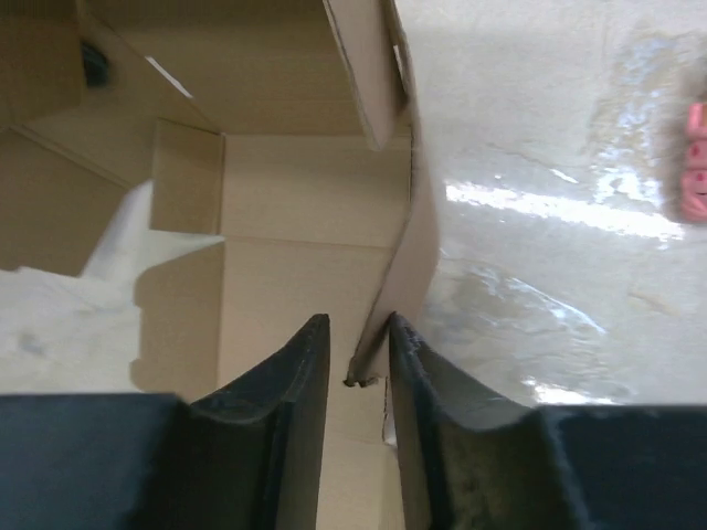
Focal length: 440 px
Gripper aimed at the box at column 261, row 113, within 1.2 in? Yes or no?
no
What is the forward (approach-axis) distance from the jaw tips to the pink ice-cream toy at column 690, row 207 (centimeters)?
Along the gripper's pointing direction, the pink ice-cream toy at column 690, row 207 lies ahead of the fingertips by 5.5 cm.
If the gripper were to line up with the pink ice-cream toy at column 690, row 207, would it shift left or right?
To bring the tool in line with the pink ice-cream toy at column 690, row 207, nudge it right.
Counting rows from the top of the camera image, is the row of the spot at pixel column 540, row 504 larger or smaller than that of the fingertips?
The row number is larger for the spot at pixel column 540, row 504.
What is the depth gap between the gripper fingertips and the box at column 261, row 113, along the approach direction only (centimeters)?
The gripper's remaining advance to be level with the box at column 261, row 113 is 11.2 cm.
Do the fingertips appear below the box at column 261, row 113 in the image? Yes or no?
Yes.
